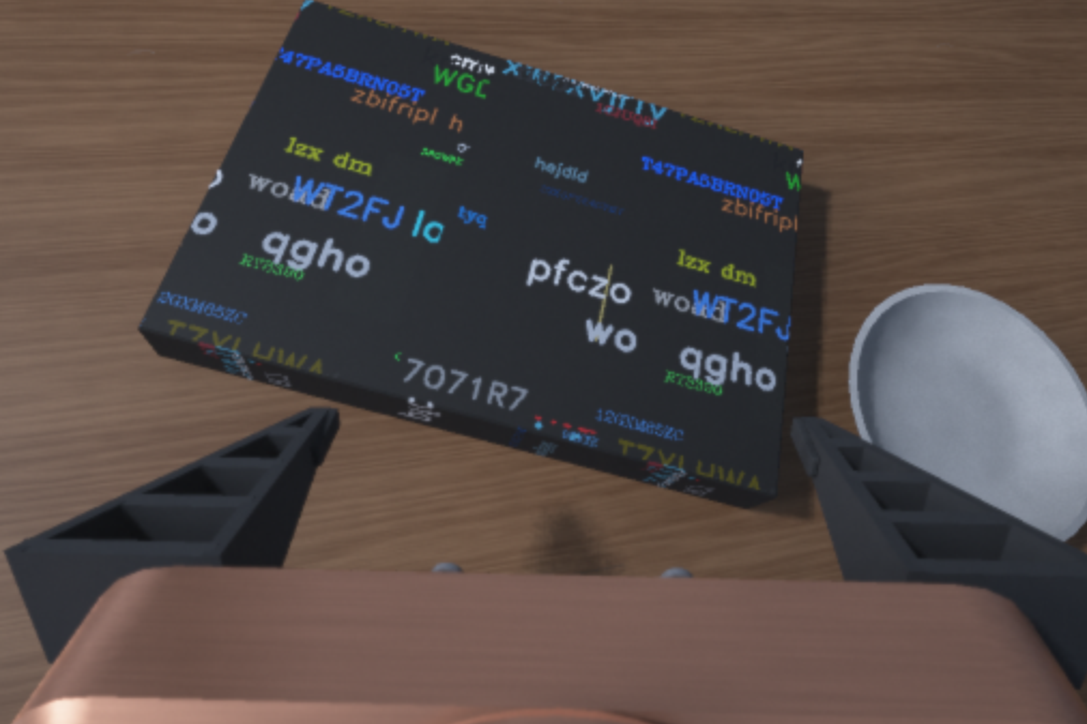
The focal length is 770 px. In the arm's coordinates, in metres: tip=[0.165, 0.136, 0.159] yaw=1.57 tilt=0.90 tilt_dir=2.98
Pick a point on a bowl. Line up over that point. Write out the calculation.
Bowl: pixel (978, 404)
Spot straight below the gripper: (513, 488)
Offset right in the image: about 0.177 m
Offset up in the image: about 0.041 m
Image right, in the arm's axes = (cos(yaw), sin(yaw)) = (cos(1.57), sin(1.57)) = (0.001, 1.000)
Image up, in the arm's axes = (-sin(yaw), cos(yaw)) = (-1.000, 0.001)
Move = offset right * image right + offset up * image up = 0.177 * (0.001, 1.000) + 0.041 * (-1.000, 0.001) = (-0.041, 0.177) m
Goal = tip + move = (0.165, 0.136) + (-0.041, 0.177) = (0.124, 0.313) m
Length of the move = sqrt((-0.041)^2 + 0.177^2) = 0.182 m
Already lined up (within 0.02 m)? 0.182 >= 0.02, so no
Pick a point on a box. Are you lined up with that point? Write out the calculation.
Box: pixel (497, 258)
Spot straight below the gripper: (513, 488)
Offset right in the image: about -0.012 m
Offset up in the image: about 0.070 m
Image right, in the arm's axes = (cos(yaw), sin(yaw)) = (cos(1.57), sin(1.57)) = (0.001, 1.000)
Image up, in the arm's axes = (-sin(yaw), cos(yaw)) = (-1.000, 0.001)
Move = offset right * image right + offset up * image up = -0.012 * (0.001, 1.000) + 0.070 * (-1.000, 0.001) = (-0.070, -0.012) m
Goal = tip + move = (0.165, 0.136) + (-0.070, -0.012) = (0.095, 0.124) m
Length of the move = sqrt((-0.070)^2 + (-0.012)^2) = 0.071 m
Lined up (within 0.02 m)? 0.071 >= 0.02, so no
